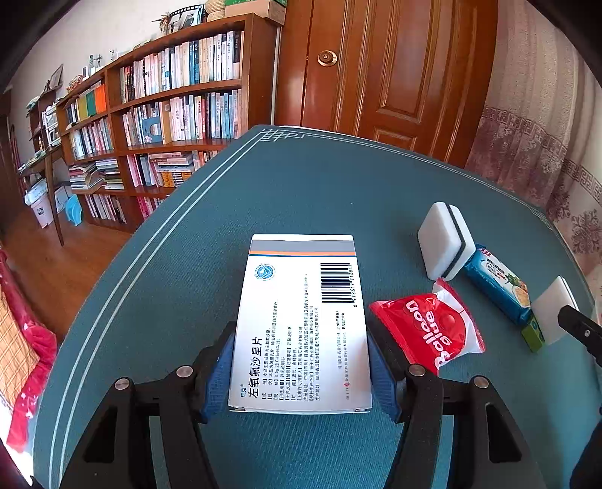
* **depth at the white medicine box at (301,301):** 11 cm
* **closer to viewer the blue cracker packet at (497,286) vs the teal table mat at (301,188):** the blue cracker packet
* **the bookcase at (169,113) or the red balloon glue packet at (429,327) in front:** the red balloon glue packet
